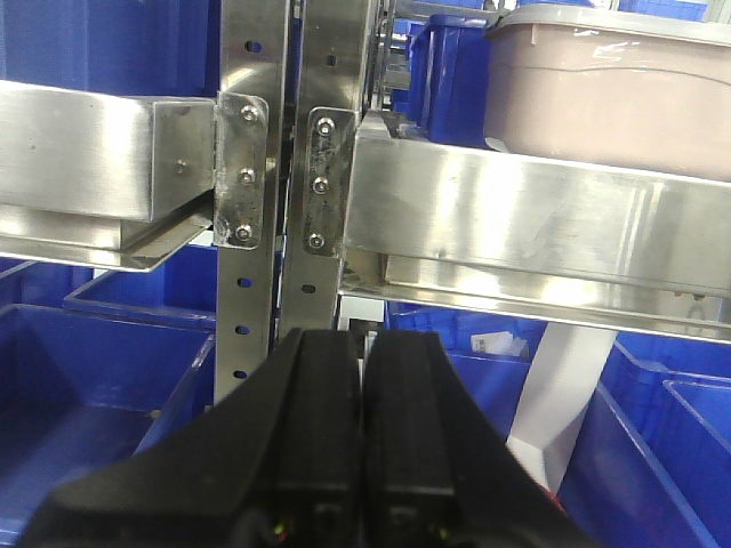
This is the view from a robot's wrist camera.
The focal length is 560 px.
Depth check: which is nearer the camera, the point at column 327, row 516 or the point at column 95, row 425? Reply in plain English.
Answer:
The point at column 327, row 516, it seems.
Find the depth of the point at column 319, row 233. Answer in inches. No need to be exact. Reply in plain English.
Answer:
16 in or so.
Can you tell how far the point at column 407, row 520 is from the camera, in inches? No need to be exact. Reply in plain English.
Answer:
Roughly 3 in.
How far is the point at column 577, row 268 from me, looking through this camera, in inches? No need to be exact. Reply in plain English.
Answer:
Roughly 14 in.
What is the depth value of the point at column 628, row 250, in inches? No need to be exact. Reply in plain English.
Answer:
Looks like 14 in.
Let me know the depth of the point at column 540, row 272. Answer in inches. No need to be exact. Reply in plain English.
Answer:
The camera is 13 in from the point at column 540, row 272.
